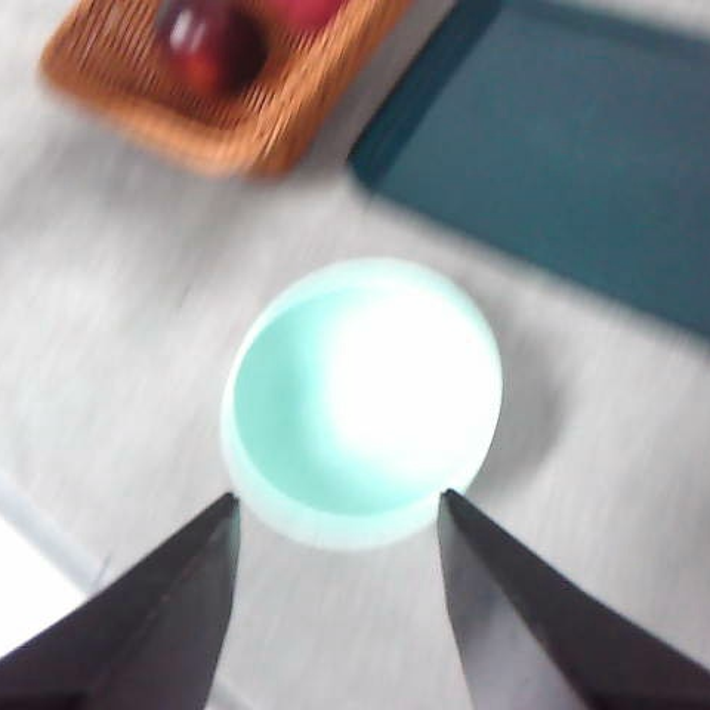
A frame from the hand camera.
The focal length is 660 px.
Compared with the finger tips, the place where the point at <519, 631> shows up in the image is lower.
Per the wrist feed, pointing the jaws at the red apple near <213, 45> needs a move up.
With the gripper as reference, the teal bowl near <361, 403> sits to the right.
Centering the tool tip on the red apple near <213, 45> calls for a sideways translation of 0.07 m left.
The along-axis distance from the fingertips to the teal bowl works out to 0.19 m.
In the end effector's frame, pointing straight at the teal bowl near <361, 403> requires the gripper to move down.
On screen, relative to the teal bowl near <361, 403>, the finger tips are lower.
